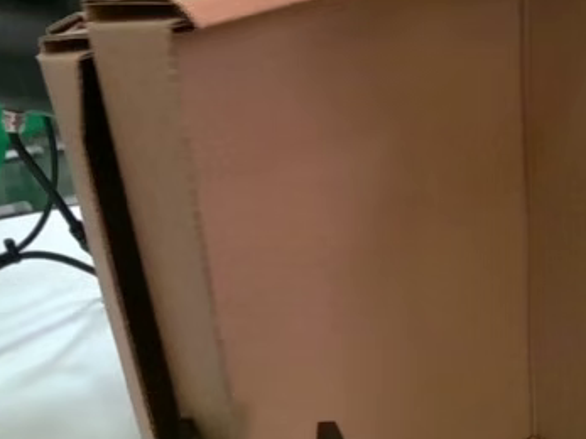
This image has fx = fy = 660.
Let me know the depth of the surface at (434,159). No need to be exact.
Approximately 23cm.

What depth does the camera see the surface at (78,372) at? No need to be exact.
That's 46cm.

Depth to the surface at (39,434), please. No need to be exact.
Maybe 40cm.

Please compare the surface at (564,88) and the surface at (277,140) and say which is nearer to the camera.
That would be the surface at (277,140).

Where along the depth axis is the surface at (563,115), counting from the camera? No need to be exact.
The depth is 24cm.

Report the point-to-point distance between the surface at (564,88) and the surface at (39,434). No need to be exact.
They're about 35cm apart.

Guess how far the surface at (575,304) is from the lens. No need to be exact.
26cm or so.

